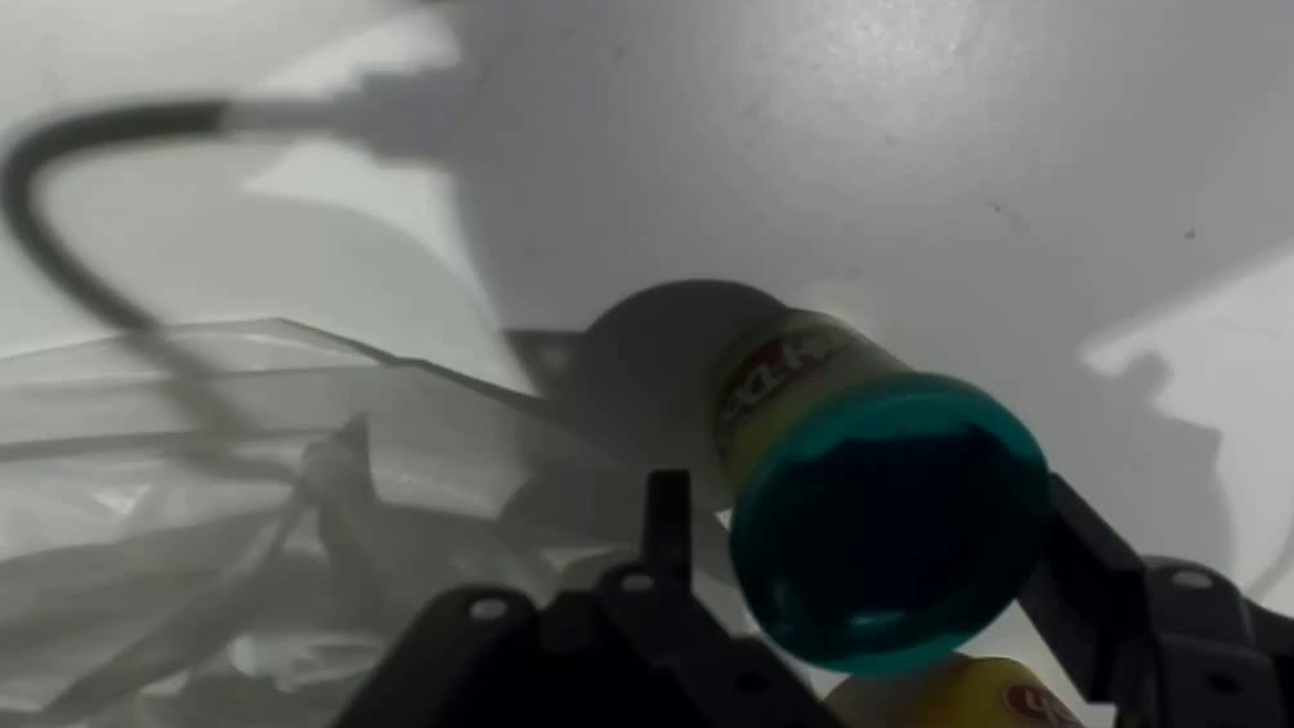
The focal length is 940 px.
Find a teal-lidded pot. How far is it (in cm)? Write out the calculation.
Pixel: (889, 478)
Edge pixels: (714, 438), (1020, 587)
Size in pixels = √((1020 − 714)² + (587 − 438)²) = 340 px
True size ≈ 5.6 cm
Depth = focal length × true size ÷ size in pixels = 940 × 5.6 ÷ 340 = 15.5 cm
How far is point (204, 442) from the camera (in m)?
0.17
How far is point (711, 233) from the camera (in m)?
0.17
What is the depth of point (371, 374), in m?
0.17
